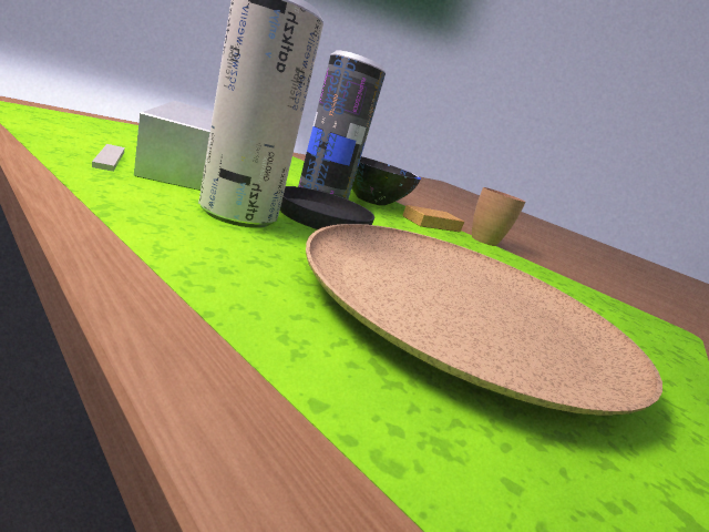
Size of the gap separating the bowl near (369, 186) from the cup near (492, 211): 6.9cm
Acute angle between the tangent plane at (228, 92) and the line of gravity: 0°
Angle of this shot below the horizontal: 20°
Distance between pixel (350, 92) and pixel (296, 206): 12.7cm
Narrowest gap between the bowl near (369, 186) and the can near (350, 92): 1.5cm
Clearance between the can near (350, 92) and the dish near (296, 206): 0.9cm
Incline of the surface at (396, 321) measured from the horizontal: 0°
